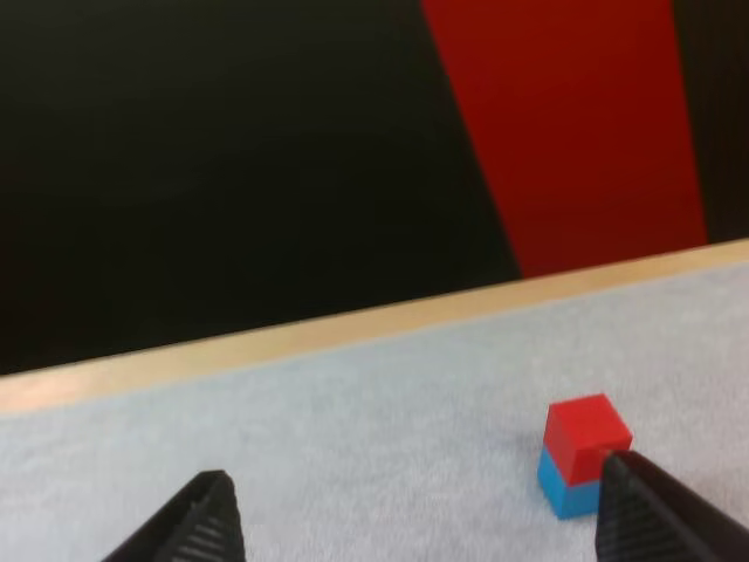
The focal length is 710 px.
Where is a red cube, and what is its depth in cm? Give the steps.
Pixel: (588, 432)
Endpoints: (551, 454), (620, 417)
Size in the image = sqrt((620 - 551)^2 + (454 - 417)^2) = 78 px
Physical size ≈ 5.3 cm
Depth = focal length * physical size / size in the image = 710 * 5.3 / 78 = 48.2 cm
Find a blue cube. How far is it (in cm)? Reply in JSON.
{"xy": [568, 493], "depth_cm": 47.9}
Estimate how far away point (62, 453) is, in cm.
56.2
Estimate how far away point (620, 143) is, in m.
1.006
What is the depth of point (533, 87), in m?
0.921
